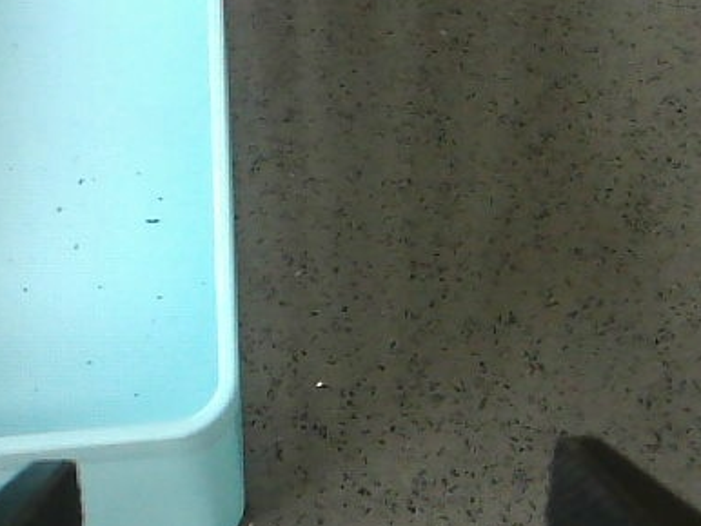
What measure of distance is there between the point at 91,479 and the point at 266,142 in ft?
0.673

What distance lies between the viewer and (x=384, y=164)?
0.381 m

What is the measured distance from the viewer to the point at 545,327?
332 mm

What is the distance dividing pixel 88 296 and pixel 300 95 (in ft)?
0.447

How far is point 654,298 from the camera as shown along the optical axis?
0.338 m

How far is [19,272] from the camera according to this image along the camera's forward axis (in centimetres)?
34.7

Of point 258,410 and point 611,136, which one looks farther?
point 611,136

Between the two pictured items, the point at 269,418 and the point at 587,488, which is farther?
the point at 269,418

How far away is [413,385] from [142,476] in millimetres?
126

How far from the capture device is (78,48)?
0.422 m

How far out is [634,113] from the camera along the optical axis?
0.395 meters

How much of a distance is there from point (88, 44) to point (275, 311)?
0.176m

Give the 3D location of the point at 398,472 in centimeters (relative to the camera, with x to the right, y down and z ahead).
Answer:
(1.6, 7.1, 30.0)

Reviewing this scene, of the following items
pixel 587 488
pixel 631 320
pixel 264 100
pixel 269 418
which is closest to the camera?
pixel 587 488

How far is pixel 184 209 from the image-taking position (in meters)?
0.363

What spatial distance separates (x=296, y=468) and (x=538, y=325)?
4.12 inches

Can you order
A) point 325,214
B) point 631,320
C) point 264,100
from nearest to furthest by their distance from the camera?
point 631,320 < point 325,214 < point 264,100

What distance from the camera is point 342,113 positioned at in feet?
1.311

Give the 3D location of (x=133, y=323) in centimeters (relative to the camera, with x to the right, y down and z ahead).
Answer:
(-8.1, 2.3, 33.2)

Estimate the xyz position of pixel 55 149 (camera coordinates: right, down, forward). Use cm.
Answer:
(-12.7, -4.9, 38.4)

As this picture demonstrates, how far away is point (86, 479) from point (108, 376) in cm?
10.6

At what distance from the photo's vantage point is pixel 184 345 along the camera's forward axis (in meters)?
0.326

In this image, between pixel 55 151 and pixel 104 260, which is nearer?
pixel 104 260
